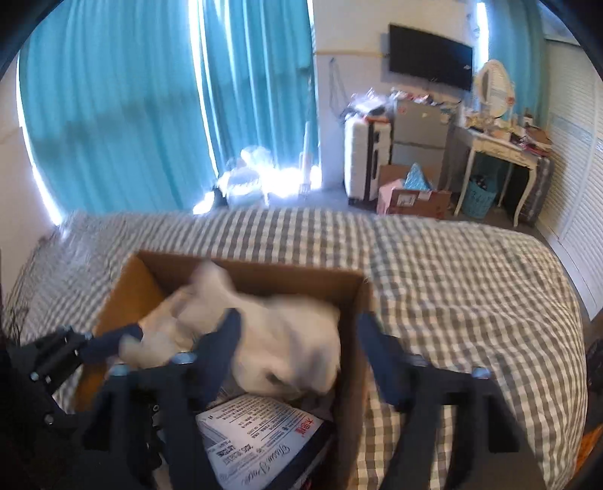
Of the spot at (463, 150) and the spot at (489, 353), which is a longer way from the camera?
spot at (463, 150)

Of the spot at (160, 147) and the spot at (387, 217), which is a longer way from the camera?
spot at (160, 147)

Of the spot at (343, 110) and the spot at (294, 172), which is a longer way from the camera?
spot at (294, 172)

How far away from the viewer does the spot at (258, 56) sit? [m] A rough figure will do. Number only.
1.3

